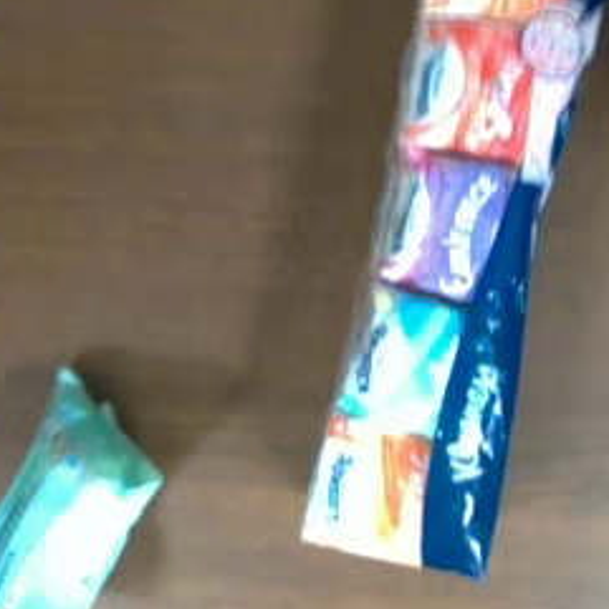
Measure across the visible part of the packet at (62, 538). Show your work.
Actual span ≈ 5.4 cm
Edge pixels: (1, 506), (113, 565)
Span in the image = √((113 - 1)² + (565 - 506)²) = 127 px
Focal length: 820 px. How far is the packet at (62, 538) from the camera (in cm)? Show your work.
Depth = focal length · actual span / span in the image = 820 · 5.4 / 127 = 34.9 cm
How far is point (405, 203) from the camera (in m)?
0.325
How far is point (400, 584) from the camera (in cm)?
37.0
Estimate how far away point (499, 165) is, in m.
0.315
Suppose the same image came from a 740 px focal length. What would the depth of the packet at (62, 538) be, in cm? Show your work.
Depth = focal length · actual span / span in the image = 740 · 5.4 / 127 = 31.5 cm
